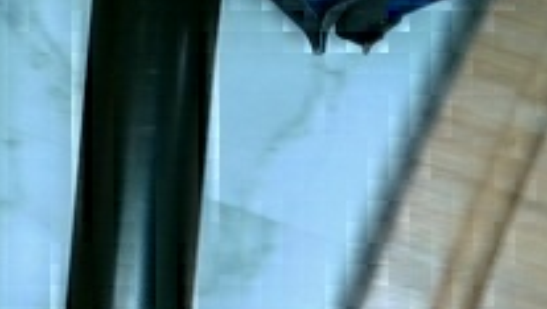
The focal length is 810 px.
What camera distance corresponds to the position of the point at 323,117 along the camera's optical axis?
20.8 centimetres

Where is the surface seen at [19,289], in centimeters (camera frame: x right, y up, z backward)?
(-6.4, -3.4, -20.0)

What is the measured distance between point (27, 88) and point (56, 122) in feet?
0.037

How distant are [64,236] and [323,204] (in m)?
0.066

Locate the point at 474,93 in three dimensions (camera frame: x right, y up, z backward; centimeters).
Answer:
(4.6, 1.4, -19.5)

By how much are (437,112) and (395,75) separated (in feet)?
0.057

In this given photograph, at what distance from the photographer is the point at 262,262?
207 millimetres

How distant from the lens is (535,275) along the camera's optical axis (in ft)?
0.637

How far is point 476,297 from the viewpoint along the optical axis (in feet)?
0.636

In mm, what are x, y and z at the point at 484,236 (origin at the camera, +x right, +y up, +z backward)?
(48, -19, -194)

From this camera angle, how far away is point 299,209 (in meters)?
0.208

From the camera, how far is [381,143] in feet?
0.689

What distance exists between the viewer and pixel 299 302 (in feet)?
0.682

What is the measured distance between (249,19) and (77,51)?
0.145ft

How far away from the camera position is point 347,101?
0.209 m

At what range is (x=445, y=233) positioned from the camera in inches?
7.63

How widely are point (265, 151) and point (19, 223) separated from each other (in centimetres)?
6.5
